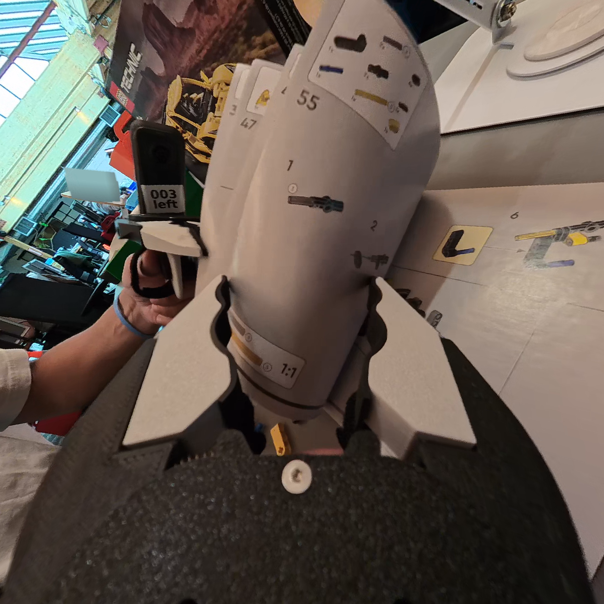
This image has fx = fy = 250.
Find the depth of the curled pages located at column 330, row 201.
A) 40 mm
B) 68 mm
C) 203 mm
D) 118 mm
D

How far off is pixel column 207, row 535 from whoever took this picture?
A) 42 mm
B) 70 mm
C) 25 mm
A

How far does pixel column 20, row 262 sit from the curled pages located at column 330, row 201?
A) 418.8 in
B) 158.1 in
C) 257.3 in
C

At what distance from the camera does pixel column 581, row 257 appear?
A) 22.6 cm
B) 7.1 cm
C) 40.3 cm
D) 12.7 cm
D

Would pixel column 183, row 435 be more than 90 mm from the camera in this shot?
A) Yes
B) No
B

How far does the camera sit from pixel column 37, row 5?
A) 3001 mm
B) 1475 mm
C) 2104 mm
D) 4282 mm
D

